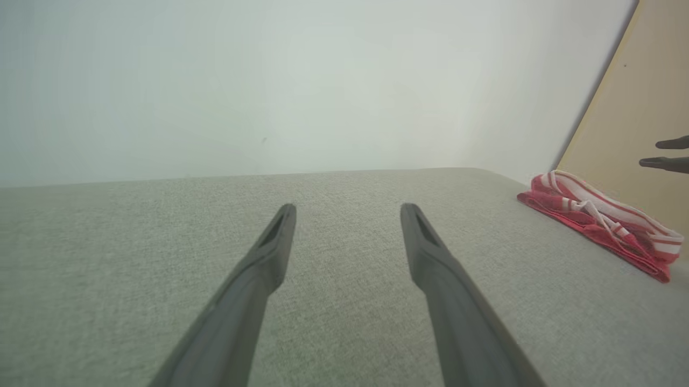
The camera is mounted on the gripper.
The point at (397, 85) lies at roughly 21.1 in from the camera.
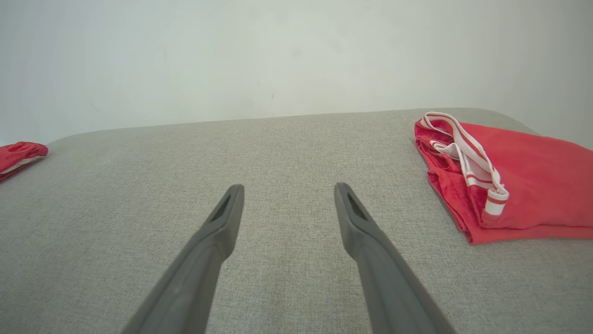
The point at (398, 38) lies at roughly 19.6 in from the camera.
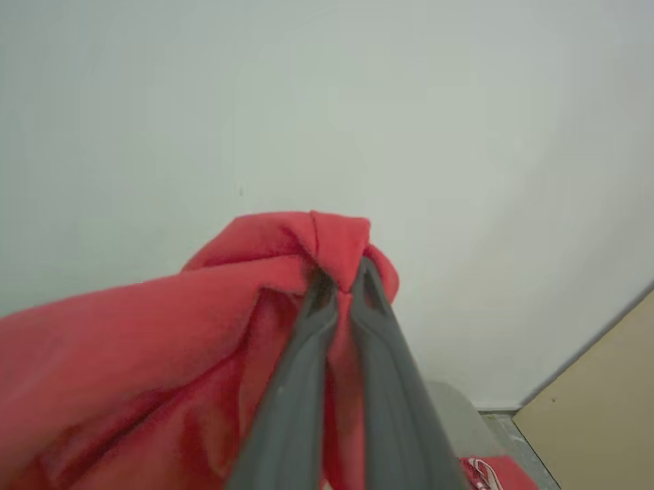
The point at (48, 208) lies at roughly 17.0 in from the camera.
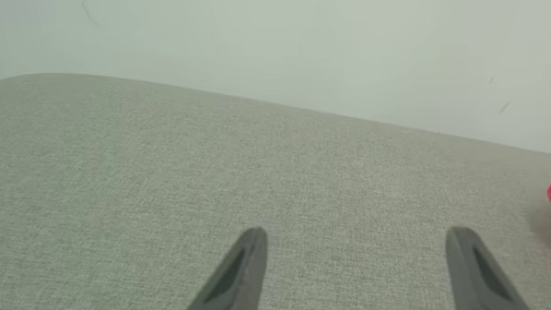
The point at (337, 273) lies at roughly 9.6 in from the camera.
